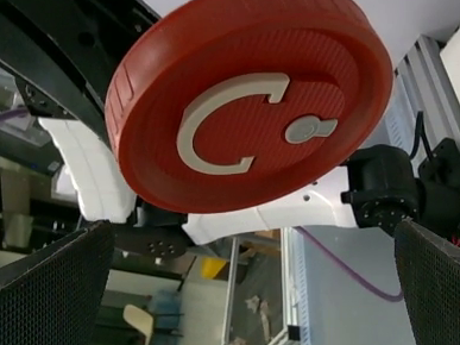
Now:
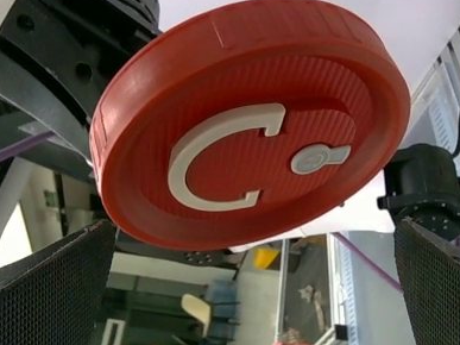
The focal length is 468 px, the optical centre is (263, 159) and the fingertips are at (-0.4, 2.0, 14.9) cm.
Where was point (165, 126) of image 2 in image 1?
[182, 87]
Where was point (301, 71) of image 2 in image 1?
[305, 45]
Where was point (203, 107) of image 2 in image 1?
[218, 71]
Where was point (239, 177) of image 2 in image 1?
[239, 142]
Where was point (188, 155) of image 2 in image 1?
[199, 116]
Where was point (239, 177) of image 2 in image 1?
[239, 142]
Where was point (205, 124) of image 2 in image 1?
[217, 87]
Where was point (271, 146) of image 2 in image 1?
[271, 114]
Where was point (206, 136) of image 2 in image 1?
[217, 98]
